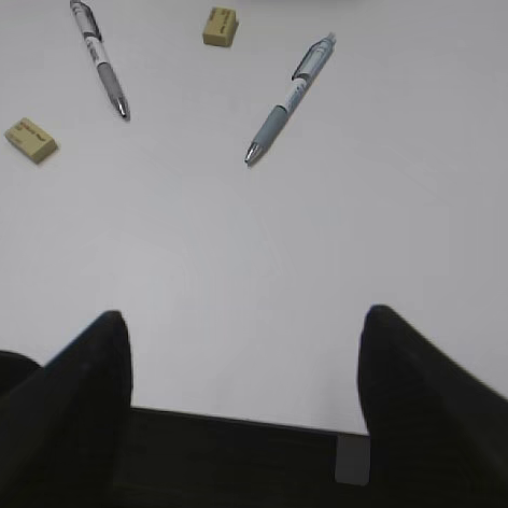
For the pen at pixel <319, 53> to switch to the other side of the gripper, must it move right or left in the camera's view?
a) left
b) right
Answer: a) left
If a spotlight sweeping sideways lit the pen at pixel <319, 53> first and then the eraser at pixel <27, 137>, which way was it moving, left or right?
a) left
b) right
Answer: a) left
